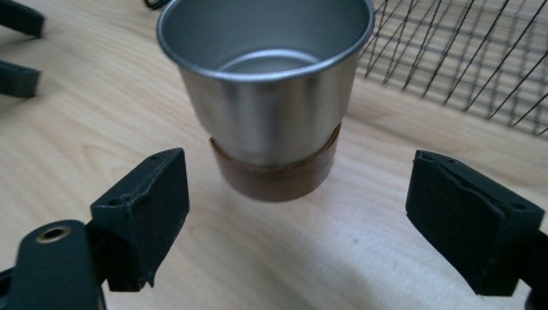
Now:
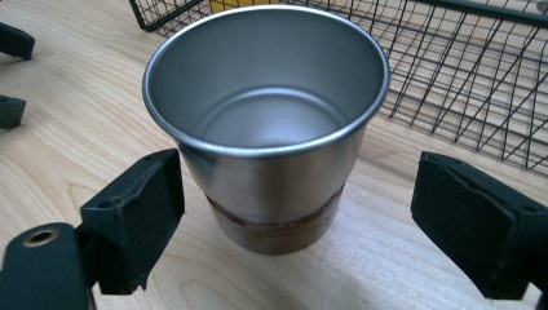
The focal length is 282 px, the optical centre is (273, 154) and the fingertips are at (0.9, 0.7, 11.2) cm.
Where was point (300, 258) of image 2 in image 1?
[299, 206]
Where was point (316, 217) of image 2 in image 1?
[312, 161]
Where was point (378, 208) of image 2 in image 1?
[371, 162]
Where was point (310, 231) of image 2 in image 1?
[308, 176]
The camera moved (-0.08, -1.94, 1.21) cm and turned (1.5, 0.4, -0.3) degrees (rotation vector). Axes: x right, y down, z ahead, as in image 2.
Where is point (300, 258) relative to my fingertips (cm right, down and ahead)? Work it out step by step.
Same point in image 1: (299, 206)
Lens distortion: small
Without the rotation = (299, 206) rotated by (-1.5, -0.4, 0.3) degrees = (297, 214)
Shift in y = 214 − 258 = -44 px
Pixels from centre = 214 − 154 = 60 px
Depth = (focal length × move down − pixels from centre × move ahead) / shift = (282 × (-1.94) − 60 × 1.21) / (-44) = (-547.08 − 72.6) / (-44) = -619.68 / (-44) = 14.1 cm
Right of the camera = (x − centre x) × depth / focal length = (300 − 273) × 14.1 / 282 = 1.3 cm
Down from the camera = (y − centre y) × depth / focal length = (258 − 154) × 14.1 / 282 = 5.2 cm
Offset = (right, down, depth) − fingertips = (1.3, 5.2, 14.1) − (0.9, 0.7, 11.2) = (0.4, 4.5, 2.9) cm
Between the fingers? no
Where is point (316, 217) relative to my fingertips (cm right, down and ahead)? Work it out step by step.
Same point in image 1: (312, 161)
Lens distortion: small
Without the rotation = (312, 161) rotated by (-1.5, -0.4, 0.3) degrees = (310, 169)
Shift in y = 169 − 217 = -48 px
Pixels from centre = 169 − 154 = 15 px
Depth = (focal length × move down − pixels from centre × move ahead) / shift = (282 × (-1.94) − 15 × 1.21) / (-48) = (-547.08 − 18.15) / (-48) = -565.23 / (-48) = 11.8 cm
Right of the camera = (x − centre x) × depth / focal length = (316 − 273) × 11.8 / 282 = 1.8 cm
Down from the camera = (y − centre y) × depth / focal length = (217 − 154) × 11.8 / 282 = 2.6 cm
Offset = (right, down, depth) − fingertips = (1.8, 2.6, 11.8) − (0.9, 0.7, 11.2) = (0.9, 1.9, 0.6) cm
Between the fingers? no
